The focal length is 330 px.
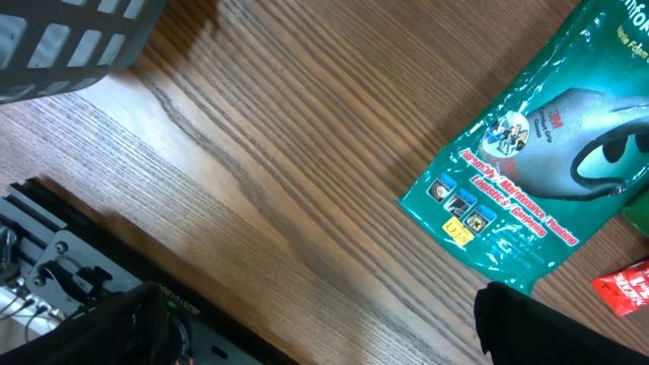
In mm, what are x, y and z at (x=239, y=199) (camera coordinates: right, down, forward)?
(-67, 12, 261)

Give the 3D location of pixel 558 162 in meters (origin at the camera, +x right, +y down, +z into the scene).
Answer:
(0.163, -0.015, 0.227)

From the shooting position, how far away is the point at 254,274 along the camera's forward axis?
0.913 feet

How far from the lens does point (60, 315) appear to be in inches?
10.47

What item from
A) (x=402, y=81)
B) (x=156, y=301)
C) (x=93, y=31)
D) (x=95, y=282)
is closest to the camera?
(x=156, y=301)

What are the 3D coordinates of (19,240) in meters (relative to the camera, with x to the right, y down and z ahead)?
(-0.239, 0.045, 0.255)

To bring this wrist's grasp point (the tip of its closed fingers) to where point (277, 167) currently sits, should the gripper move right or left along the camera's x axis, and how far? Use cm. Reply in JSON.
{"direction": "left", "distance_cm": 3.5}

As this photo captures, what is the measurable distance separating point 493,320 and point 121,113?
26.9 cm

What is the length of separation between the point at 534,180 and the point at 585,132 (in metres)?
0.045

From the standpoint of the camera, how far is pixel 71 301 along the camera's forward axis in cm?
25.9

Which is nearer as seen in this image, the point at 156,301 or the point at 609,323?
the point at 156,301

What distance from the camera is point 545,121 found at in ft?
0.726

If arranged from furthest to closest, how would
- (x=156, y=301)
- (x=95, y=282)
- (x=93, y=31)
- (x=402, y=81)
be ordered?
(x=95, y=282) → (x=402, y=81) → (x=93, y=31) → (x=156, y=301)

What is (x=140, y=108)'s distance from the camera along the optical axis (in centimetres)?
24.4

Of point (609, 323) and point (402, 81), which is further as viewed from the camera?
point (609, 323)

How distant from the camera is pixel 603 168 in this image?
229 millimetres

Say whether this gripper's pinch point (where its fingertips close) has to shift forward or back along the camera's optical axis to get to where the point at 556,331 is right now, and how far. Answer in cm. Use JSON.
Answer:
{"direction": "back", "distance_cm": 2.9}

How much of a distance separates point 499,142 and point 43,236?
34.4 centimetres

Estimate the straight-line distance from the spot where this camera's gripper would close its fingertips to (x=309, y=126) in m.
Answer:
0.166

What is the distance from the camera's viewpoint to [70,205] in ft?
0.875

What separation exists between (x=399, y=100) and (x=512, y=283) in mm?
167

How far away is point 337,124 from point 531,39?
0.472ft

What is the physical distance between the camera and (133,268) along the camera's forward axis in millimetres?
260

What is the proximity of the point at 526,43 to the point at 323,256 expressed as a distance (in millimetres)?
213

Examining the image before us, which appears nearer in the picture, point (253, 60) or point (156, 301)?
point (156, 301)

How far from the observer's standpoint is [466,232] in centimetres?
24.1

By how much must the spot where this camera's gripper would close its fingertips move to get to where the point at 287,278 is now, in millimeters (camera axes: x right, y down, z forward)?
(-31, 46, 183)
